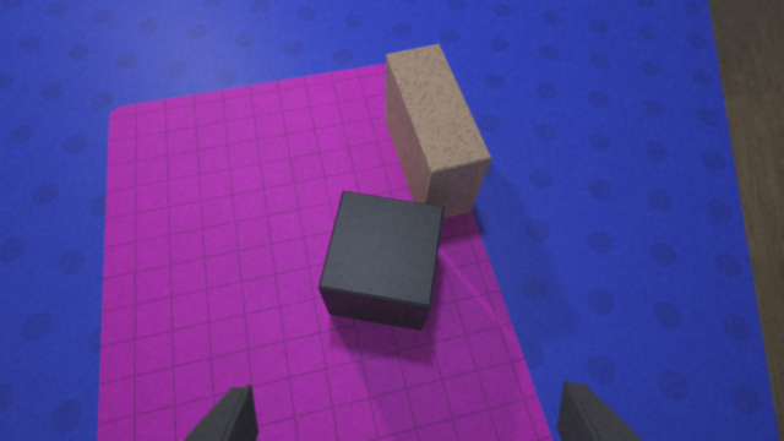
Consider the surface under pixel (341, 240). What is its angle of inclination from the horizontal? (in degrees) 0°
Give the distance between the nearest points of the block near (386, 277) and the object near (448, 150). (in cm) 1.2cm
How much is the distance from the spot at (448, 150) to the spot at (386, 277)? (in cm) 6.7cm
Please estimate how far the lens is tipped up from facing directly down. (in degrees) 26°
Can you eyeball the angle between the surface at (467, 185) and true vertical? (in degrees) 0°
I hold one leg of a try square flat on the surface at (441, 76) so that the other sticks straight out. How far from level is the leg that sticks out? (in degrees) 90°
